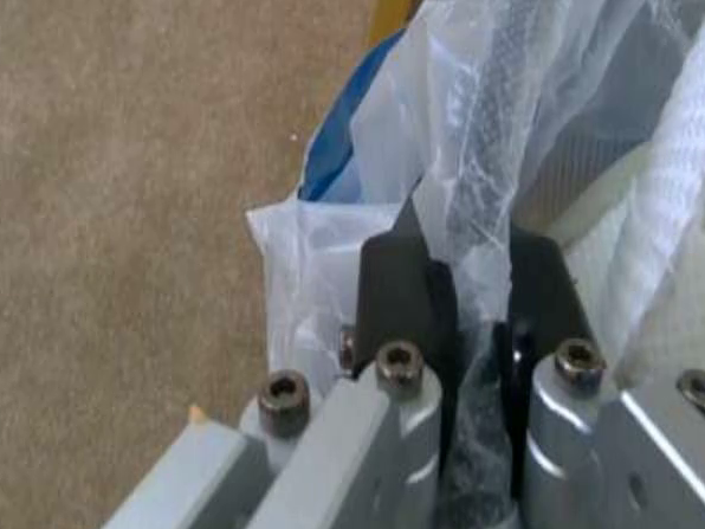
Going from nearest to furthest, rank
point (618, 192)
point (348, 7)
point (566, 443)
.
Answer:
point (566, 443), point (618, 192), point (348, 7)

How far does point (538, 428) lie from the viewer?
0.092 meters

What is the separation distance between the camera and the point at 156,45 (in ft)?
2.014

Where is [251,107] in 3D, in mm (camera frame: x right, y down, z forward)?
(-103, -123, 604)

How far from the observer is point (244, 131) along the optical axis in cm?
59.0

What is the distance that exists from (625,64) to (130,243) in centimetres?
46.1

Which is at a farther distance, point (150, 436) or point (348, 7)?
point (348, 7)

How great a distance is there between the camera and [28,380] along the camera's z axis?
1.529 feet

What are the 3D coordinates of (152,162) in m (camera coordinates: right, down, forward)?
(-0.188, -0.073, 0.558)

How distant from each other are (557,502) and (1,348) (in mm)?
487

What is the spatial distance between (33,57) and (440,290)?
0.596 meters

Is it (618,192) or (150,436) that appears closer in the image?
(618,192)

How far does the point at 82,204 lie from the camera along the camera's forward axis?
53.0 centimetres

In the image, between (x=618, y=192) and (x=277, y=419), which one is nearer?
(x=277, y=419)

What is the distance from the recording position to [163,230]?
534mm

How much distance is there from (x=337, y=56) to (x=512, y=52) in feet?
1.845

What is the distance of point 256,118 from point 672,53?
49.2cm

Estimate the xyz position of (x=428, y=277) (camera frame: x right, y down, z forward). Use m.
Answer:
(0.015, 0.002, 0.111)

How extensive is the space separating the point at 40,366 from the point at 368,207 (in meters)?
0.411

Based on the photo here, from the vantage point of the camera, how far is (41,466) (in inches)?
17.53

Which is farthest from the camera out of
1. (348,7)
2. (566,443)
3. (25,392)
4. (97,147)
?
(348,7)

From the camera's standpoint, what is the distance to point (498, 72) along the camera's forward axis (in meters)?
0.112

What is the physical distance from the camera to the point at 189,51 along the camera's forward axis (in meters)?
0.619
